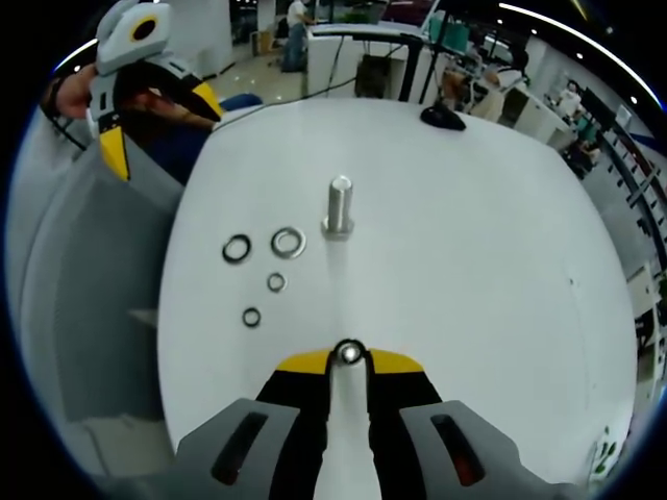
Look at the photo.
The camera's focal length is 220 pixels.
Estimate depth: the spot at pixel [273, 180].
I'd estimate 10.3in.
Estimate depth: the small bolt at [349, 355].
I'd estimate 4.9in.
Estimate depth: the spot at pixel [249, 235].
I'd estimate 8.8in.
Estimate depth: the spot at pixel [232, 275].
I'd estimate 7.9in.
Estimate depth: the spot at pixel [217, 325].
I'd estimate 6.9in.
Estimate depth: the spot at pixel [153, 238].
I'd estimate 8.8in.
